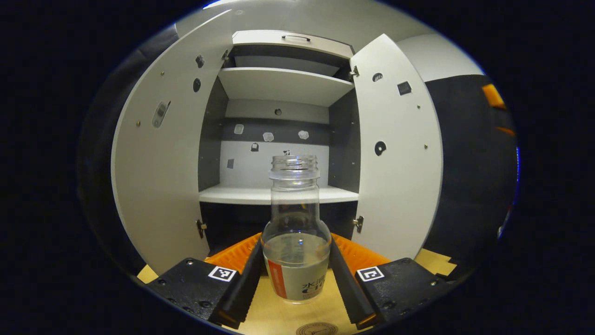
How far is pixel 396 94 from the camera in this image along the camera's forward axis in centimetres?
25.4

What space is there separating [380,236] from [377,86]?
46.2 centimetres

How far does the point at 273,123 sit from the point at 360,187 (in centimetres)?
46.1

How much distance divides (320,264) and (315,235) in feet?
0.10

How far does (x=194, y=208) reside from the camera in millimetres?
287

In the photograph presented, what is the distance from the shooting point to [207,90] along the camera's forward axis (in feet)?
0.94

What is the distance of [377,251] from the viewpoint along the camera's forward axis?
293 mm

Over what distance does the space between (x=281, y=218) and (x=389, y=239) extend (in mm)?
320

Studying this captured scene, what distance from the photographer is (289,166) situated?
98mm

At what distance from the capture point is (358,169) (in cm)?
44.7

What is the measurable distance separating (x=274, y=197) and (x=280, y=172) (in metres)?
0.02

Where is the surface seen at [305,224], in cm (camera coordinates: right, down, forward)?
(0.6, 4.5, 10.2)

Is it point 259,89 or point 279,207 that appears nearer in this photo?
point 279,207

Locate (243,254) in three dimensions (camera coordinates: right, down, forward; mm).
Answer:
(-42, 76, 95)

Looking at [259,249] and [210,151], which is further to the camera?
[210,151]

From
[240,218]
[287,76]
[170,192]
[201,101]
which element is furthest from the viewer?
[240,218]

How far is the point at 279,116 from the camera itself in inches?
24.53

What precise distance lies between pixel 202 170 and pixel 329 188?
0.46 metres

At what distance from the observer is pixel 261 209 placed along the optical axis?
59.9 centimetres

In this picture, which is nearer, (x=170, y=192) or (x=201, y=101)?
(x=170, y=192)

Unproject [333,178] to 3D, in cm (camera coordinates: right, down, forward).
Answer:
(15.8, 4.5, 62.9)

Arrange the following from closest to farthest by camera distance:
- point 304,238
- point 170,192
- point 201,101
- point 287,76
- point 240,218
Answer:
point 304,238 < point 170,192 < point 201,101 < point 287,76 < point 240,218

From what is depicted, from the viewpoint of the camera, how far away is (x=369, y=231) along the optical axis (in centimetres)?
34.7
